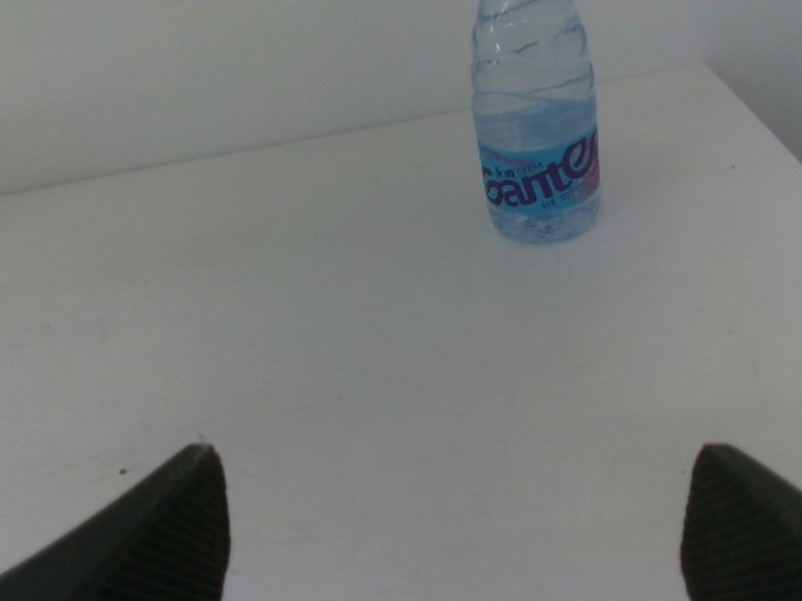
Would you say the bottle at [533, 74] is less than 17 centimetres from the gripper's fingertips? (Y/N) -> N
